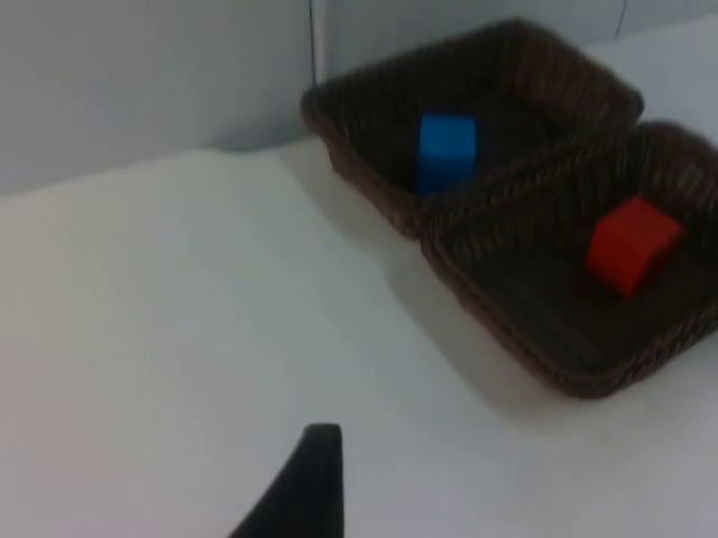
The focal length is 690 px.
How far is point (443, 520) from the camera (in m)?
0.454
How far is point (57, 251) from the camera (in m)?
0.605
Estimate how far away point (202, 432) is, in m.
0.494
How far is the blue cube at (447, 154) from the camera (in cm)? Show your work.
Real span ≈ 5.0 cm
Edges: (417, 154), (476, 154)
Apparent span = 476 − 417 = 59 px
Distance = focal length × real span ÷ apparent span = 690 × 5.0 ÷ 59 = 58.5 cm
